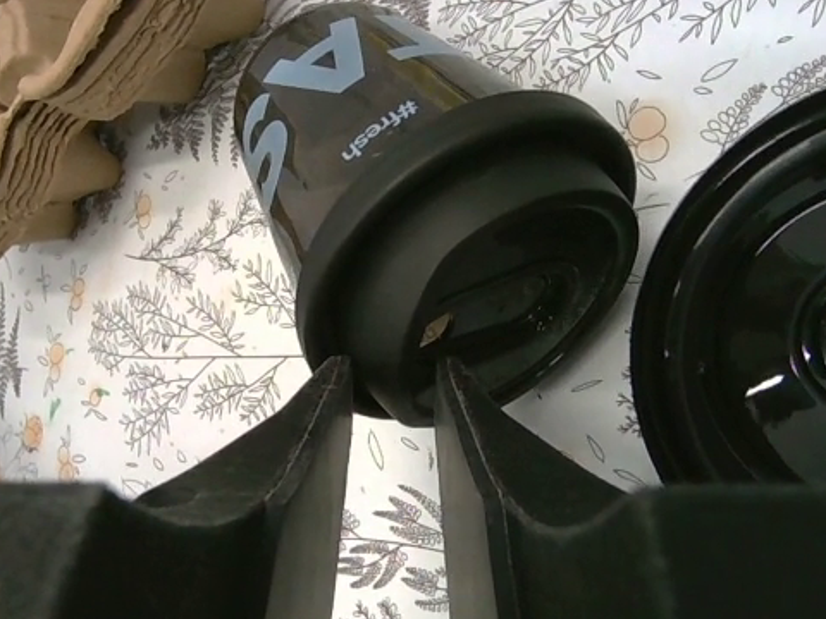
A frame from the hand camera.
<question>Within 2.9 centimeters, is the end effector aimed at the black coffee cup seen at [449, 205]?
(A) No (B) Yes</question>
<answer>A</answer>
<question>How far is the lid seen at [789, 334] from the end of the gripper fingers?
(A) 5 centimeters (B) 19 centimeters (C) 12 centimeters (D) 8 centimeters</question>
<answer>D</answer>
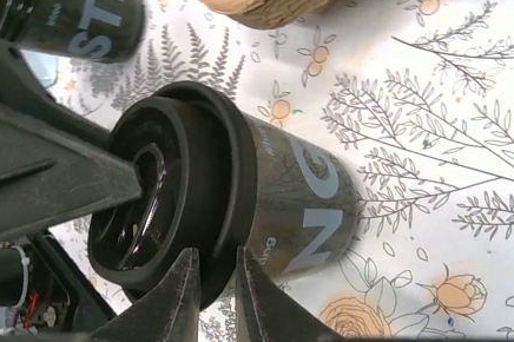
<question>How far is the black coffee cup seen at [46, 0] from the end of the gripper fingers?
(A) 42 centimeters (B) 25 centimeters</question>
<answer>B</answer>
